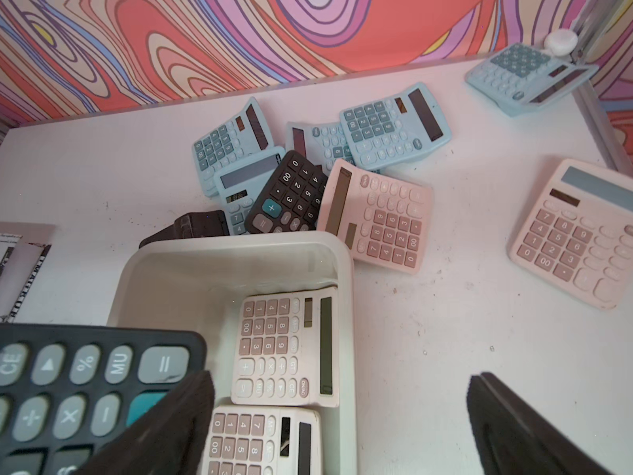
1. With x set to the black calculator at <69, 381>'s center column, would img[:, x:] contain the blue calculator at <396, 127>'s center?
yes
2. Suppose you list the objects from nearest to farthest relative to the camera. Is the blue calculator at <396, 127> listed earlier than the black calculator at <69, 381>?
no
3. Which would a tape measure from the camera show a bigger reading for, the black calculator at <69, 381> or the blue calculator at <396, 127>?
the blue calculator
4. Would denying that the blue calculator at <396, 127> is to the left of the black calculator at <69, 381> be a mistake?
no
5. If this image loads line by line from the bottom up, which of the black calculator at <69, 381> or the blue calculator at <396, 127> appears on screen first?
the black calculator
